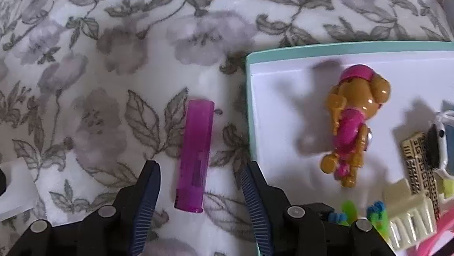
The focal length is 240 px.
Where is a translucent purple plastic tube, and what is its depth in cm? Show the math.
Pixel: (194, 157)
Edges: (188, 211), (201, 99)
Apparent size = sqrt((201 - 188)**2 + (211 - 99)**2) = 113 px
Actual size ~ 8.3 cm
Depth = focal length * actual size / apparent size = 240 * 8.3 / 113 = 17.6 cm
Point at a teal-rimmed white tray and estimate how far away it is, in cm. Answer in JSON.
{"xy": [287, 103], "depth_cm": 16.8}
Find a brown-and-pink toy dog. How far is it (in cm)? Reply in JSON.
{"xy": [352, 126], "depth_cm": 11.9}
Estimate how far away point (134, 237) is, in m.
0.07
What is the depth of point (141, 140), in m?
0.18
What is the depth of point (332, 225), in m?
0.07
